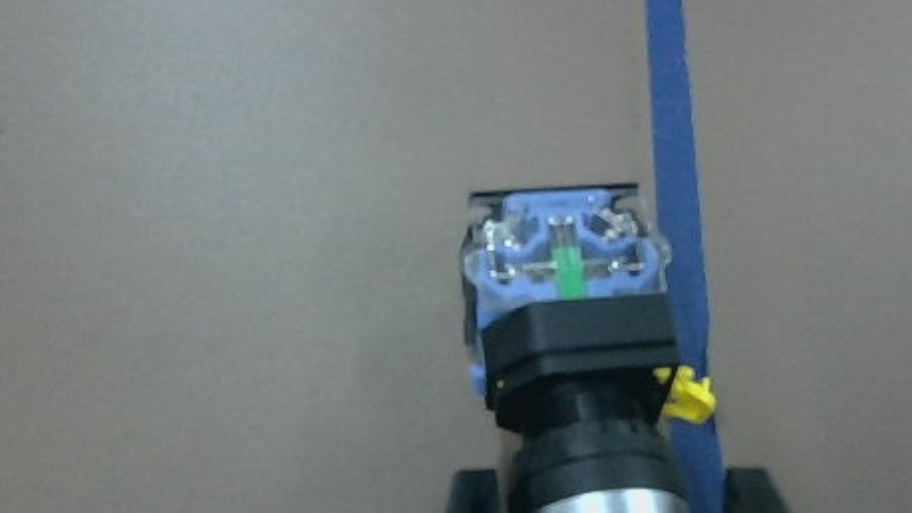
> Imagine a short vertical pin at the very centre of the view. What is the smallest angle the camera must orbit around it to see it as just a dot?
32°
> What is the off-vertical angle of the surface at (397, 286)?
90°
